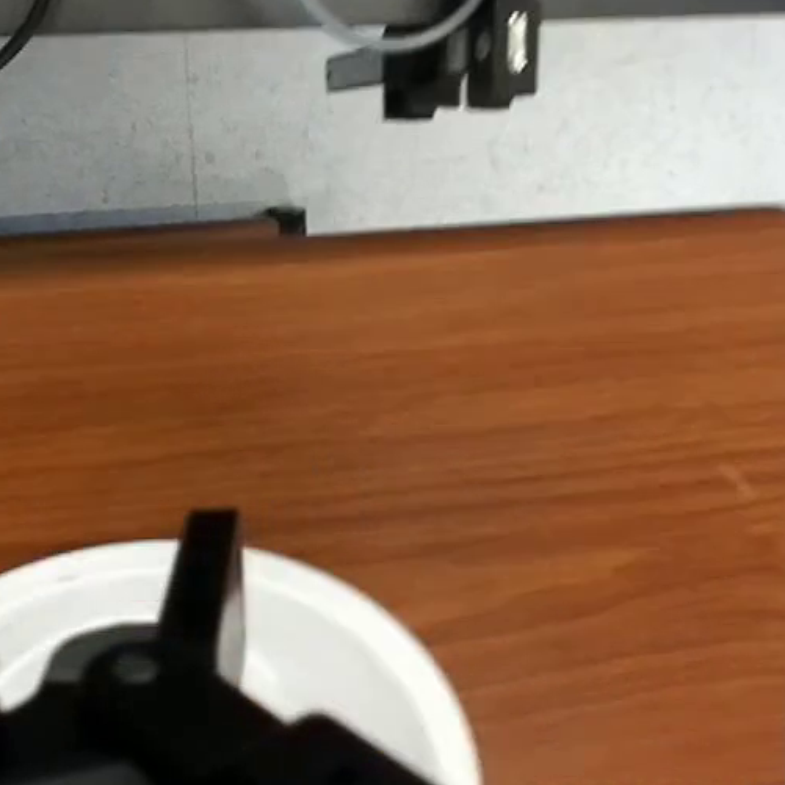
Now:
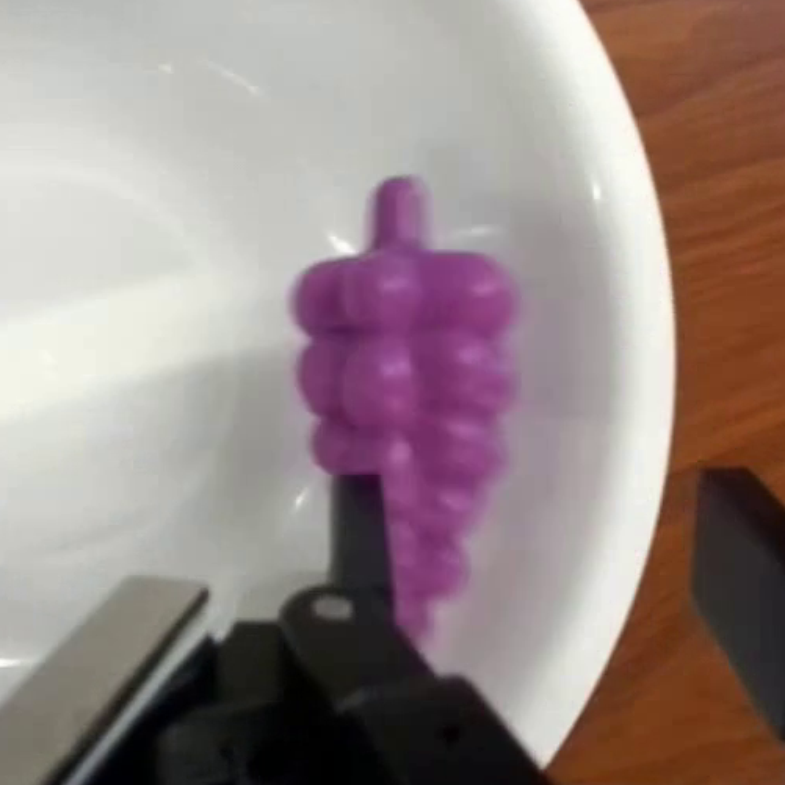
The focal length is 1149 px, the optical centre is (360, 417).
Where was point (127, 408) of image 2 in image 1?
hidden
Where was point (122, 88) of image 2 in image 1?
hidden
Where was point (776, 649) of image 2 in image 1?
on the gripper
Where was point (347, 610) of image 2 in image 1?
on the gripper
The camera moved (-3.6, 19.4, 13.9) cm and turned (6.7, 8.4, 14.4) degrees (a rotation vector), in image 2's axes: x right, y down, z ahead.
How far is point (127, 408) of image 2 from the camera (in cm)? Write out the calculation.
In image 1: hidden, so can't triangulate
Depth ≈ 23.9 cm
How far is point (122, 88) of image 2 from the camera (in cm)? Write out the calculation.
In image 1: hidden, so can't triangulate
Depth ≈ 23.1 cm
